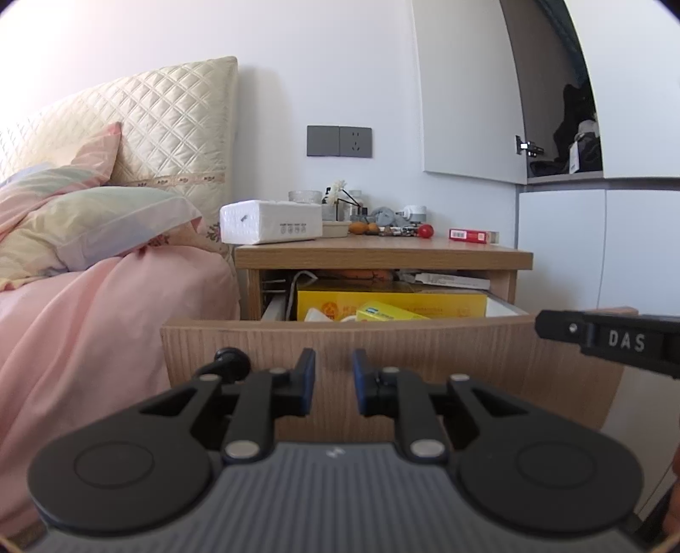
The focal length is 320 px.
far object the surface at (437,214) vs the surface at (288,340) ... the surface at (437,214)
range to the surface at (356,222) ... 69.2 cm
range to the surface at (290,95) ... 72.8 cm
